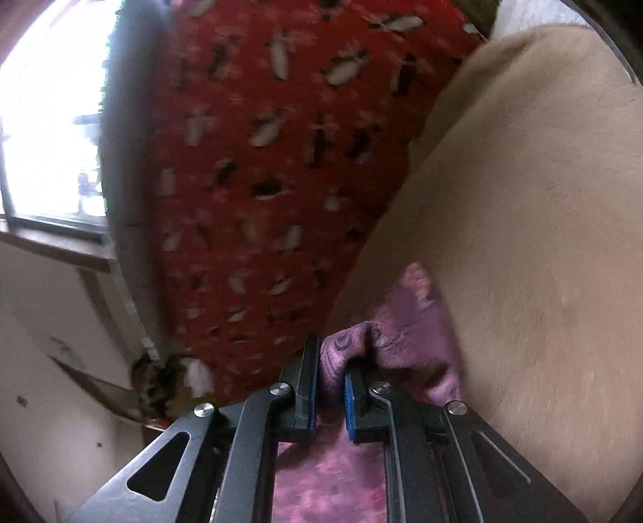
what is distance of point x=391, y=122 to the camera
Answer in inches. 7.7
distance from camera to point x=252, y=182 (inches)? 9.3
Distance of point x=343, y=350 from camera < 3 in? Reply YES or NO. NO
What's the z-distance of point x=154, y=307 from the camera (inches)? 14.3
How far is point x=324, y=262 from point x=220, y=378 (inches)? 18.8
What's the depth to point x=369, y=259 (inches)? 8.7
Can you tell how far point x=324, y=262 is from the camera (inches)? 12.4
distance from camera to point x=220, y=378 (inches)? 22.7
